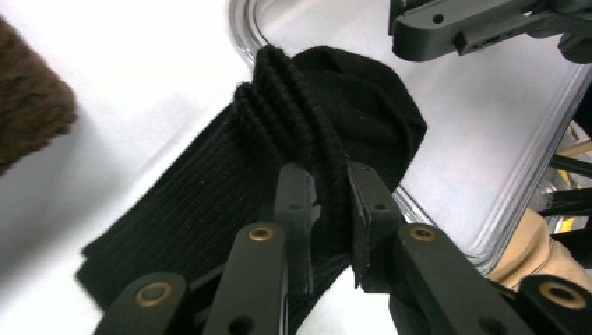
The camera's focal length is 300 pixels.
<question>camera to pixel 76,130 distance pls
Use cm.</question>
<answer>11.5</answer>
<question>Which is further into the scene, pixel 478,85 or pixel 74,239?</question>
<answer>pixel 478,85</answer>
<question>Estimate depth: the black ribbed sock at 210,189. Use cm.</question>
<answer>10.2</answer>
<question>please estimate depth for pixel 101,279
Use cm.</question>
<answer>9.0</answer>
